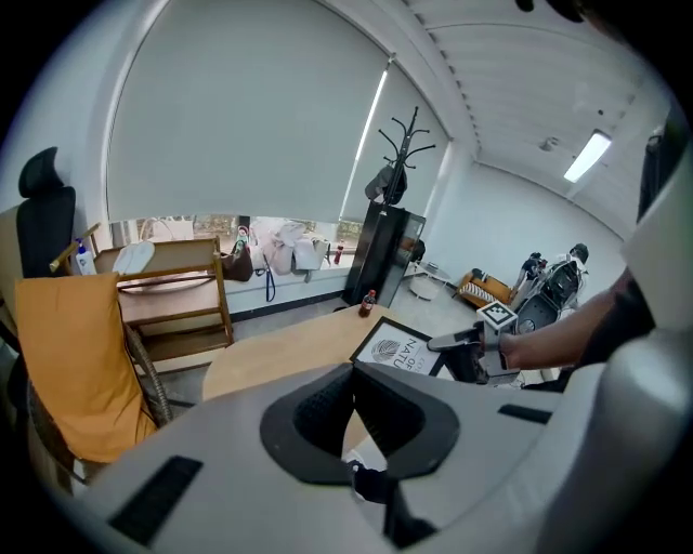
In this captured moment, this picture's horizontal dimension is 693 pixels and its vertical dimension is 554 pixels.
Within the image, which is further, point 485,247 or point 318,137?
point 485,247

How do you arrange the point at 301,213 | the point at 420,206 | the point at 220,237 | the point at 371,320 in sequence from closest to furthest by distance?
the point at 371,320 → the point at 220,237 → the point at 301,213 → the point at 420,206

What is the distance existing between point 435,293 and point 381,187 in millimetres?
1942

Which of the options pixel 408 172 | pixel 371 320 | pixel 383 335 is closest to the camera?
pixel 383 335

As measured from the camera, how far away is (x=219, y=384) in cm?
36.9

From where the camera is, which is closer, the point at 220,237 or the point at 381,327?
the point at 381,327

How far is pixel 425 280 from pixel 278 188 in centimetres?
229.4

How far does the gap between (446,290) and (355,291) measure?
2505mm

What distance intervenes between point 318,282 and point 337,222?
60.7 cm

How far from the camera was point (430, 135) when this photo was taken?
5.400 feet

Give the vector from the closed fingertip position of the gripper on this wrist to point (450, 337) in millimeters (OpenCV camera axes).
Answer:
(204, 69, 186)

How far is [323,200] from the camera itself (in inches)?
51.34

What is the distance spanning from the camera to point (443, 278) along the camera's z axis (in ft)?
6.985

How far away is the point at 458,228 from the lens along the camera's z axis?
2916 mm

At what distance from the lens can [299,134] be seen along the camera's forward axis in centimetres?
89.1

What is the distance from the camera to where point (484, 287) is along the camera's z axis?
8.544ft

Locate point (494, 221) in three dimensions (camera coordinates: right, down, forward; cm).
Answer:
(284.4, -112.0, 246.6)

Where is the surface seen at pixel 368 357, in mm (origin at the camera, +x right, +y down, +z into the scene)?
(48, 190, 366)

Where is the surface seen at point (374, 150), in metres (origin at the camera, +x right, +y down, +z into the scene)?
(0.244, -1.222, 1.320)

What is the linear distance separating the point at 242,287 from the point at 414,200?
2.359 metres

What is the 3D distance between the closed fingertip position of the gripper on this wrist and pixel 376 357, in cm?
28.6

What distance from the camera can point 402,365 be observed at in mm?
321

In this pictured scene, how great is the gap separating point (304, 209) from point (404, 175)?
0.799 meters

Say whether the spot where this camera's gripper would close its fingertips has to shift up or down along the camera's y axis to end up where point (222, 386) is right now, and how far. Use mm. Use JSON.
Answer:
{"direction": "down", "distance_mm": 277}

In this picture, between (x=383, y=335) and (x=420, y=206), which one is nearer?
(x=383, y=335)

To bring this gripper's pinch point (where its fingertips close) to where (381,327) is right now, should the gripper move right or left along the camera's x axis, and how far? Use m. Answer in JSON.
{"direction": "right", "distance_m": 0.078}

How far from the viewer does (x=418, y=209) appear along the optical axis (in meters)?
2.346
